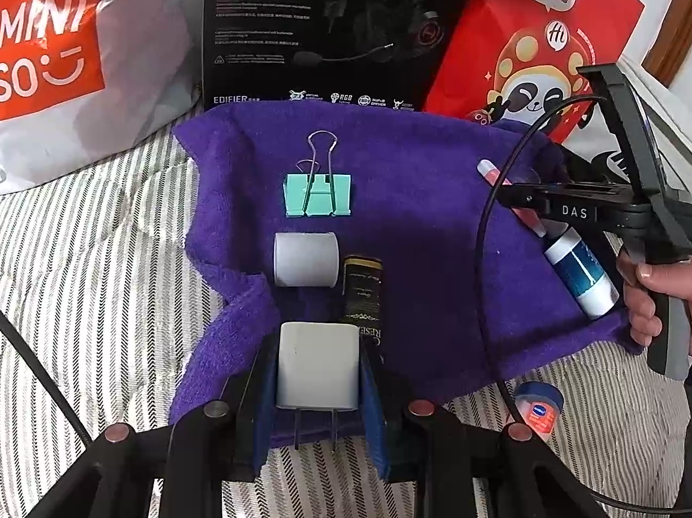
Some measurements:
Judging by depth from the camera, is the white cylinder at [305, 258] farther or closer than the purple towel at [419, 190]?
Answer: closer
Is the white cylinder too wide for the jaws at an opening of 1.8 centimeters? Answer yes or no.
Answer: Yes
Given the location of the green binder clip at [311, 195], what camera-frame translation (left/right, up/down, forward/back) would bring the purple towel at [419, 190] to it? (in centimeters) Positive means left and up and forward.
Answer: [+8.3, -1.4, -4.0]
